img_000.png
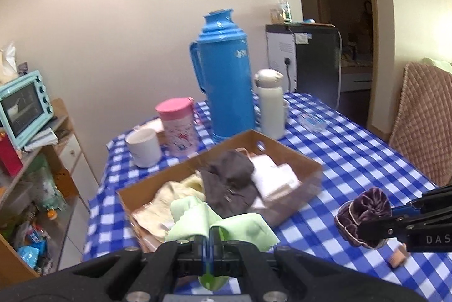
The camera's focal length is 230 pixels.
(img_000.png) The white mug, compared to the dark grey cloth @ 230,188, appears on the left side in the image.
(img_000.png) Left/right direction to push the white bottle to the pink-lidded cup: left.
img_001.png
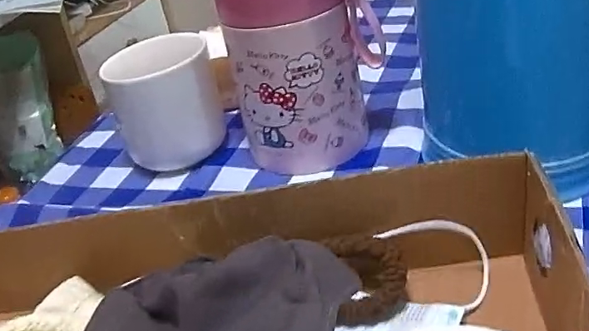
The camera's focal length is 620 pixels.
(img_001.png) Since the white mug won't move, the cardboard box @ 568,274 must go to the left in the image to meet it.
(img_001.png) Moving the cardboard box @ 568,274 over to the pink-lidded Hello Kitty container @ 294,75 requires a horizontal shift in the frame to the left.
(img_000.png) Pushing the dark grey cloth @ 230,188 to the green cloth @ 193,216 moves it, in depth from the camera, closer
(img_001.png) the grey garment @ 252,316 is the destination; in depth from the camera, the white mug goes closer
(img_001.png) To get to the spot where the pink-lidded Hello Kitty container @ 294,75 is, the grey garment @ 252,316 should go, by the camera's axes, 0.8 centimetres to the right, 12.2 centimetres up and 17.3 centimetres forward.
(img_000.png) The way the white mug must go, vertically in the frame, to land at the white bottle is up.
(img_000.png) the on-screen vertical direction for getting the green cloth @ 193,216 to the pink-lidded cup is up
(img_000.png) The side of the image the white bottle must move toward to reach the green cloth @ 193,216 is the left.
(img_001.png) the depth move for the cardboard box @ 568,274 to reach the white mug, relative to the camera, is farther
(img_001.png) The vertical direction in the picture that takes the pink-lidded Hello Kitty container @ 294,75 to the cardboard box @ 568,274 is down.
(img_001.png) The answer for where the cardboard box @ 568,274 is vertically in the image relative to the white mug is down.
